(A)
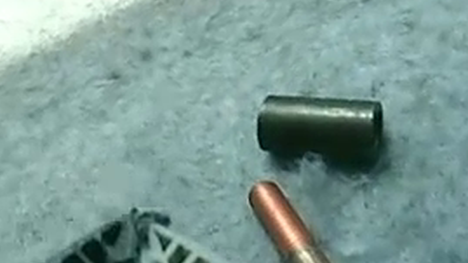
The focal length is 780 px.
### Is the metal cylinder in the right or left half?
right

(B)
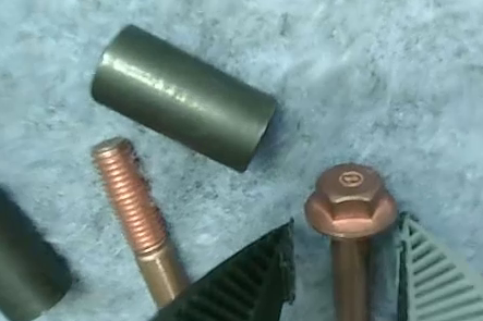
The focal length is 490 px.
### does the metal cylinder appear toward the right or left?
left

